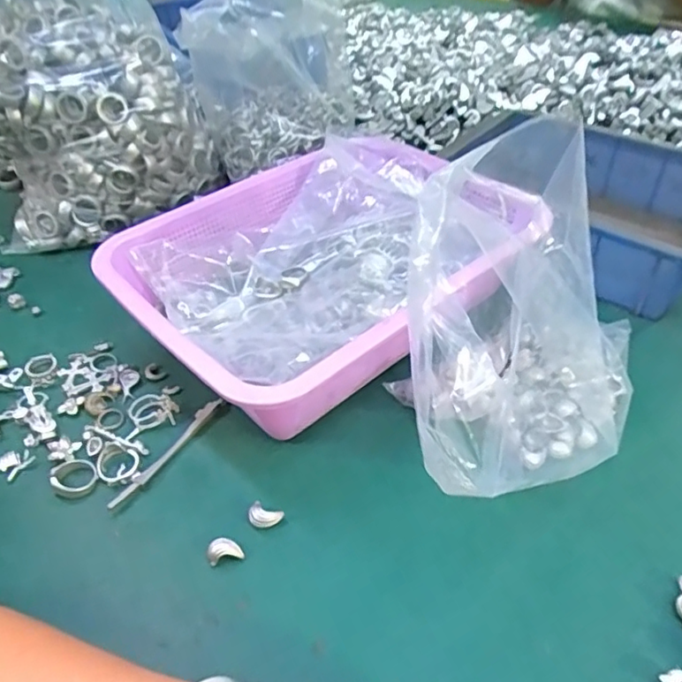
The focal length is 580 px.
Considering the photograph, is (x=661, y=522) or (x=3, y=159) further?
(x=3, y=159)

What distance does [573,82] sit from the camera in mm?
677

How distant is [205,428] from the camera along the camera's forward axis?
1.323 feet

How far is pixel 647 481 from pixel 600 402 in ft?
0.195

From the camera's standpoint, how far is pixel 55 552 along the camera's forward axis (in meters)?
0.338

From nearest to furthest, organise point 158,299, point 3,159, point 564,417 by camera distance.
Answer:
1. point 564,417
2. point 158,299
3. point 3,159

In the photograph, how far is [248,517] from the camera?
0.348 metres

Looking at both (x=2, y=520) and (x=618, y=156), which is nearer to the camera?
(x=2, y=520)

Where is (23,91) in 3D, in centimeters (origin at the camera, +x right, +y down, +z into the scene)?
(-26.3, -20.7, 48.3)

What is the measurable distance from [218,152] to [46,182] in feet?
0.543

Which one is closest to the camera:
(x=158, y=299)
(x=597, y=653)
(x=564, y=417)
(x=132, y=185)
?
(x=597, y=653)

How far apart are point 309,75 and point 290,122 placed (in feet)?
0.211

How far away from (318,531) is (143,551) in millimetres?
102

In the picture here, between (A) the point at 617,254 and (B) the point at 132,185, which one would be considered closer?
(A) the point at 617,254

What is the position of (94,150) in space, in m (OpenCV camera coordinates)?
(-0.215, -0.166, 0.508)

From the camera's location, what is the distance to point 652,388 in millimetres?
415

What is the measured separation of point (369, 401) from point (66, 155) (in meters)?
0.346

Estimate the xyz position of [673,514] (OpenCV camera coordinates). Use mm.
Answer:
(195, 102, 342)

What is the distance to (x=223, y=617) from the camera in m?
0.311

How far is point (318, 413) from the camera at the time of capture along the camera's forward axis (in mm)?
391

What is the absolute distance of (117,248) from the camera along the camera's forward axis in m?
0.428

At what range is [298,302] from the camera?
44.6 cm

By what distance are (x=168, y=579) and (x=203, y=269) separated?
232 millimetres
